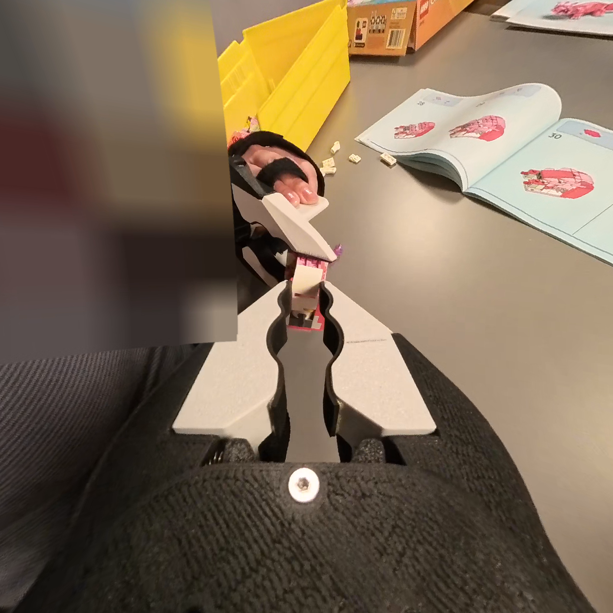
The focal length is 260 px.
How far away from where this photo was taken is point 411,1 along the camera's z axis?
38.3 cm

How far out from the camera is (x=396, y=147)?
1.110 feet

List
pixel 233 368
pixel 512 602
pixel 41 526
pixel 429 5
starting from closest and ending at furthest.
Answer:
1. pixel 512 602
2. pixel 233 368
3. pixel 41 526
4. pixel 429 5

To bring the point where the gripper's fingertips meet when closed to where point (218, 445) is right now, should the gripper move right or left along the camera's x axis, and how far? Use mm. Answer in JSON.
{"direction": "left", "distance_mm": 21}

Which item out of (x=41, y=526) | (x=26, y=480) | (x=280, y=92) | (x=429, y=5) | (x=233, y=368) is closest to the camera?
(x=233, y=368)

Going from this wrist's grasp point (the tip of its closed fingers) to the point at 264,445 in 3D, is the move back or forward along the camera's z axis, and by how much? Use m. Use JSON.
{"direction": "forward", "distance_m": 0.068}

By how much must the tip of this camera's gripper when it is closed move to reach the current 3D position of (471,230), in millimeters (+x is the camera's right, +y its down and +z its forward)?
(161, -61, 97)

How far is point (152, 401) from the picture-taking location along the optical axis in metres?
0.071

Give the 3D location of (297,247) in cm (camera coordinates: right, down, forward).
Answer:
(-0.6, -3.8, 16.9)

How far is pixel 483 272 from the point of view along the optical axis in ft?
0.749

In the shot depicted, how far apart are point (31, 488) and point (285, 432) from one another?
0.199m

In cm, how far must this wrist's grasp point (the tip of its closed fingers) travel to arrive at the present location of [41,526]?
32.4

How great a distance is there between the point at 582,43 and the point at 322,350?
48.7cm

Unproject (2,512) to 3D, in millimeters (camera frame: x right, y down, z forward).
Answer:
(-225, 153, 191)

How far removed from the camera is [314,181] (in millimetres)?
246

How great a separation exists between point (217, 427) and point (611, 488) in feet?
0.741

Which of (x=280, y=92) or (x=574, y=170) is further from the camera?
(x=280, y=92)

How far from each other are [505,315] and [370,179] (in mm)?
224

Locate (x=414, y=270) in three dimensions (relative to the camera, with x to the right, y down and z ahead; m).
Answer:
(0.106, -0.035, 0.252)

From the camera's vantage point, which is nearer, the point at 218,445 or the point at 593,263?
the point at 218,445

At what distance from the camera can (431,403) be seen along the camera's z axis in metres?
0.070

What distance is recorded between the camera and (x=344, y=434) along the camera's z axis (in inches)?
2.93

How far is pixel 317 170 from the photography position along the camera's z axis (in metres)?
0.254

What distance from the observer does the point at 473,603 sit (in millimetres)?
37

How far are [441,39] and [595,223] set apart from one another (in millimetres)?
429

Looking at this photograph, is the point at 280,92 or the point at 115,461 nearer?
the point at 115,461

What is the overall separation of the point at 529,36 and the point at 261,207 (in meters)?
0.483
